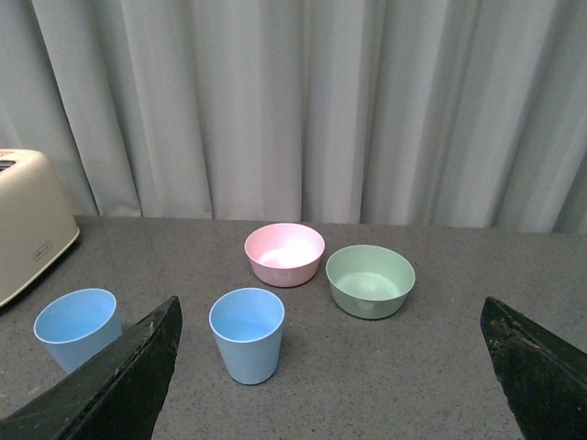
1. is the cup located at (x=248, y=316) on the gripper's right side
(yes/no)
No.
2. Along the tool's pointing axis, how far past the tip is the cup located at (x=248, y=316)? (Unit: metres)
About 0.233 metres.
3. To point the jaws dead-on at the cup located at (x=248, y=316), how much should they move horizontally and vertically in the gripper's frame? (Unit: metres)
Left: 0.061 metres, down: 0.230 metres.
